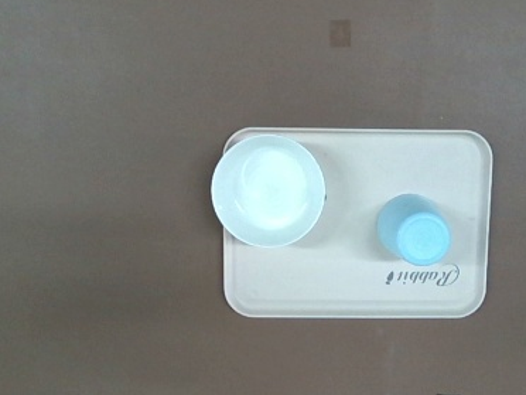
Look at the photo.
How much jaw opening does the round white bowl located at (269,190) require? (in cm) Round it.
12
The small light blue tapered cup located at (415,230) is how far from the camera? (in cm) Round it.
55
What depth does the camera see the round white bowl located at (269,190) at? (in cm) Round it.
61
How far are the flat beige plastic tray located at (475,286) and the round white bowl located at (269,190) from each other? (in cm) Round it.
27
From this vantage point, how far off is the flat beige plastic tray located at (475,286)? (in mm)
650
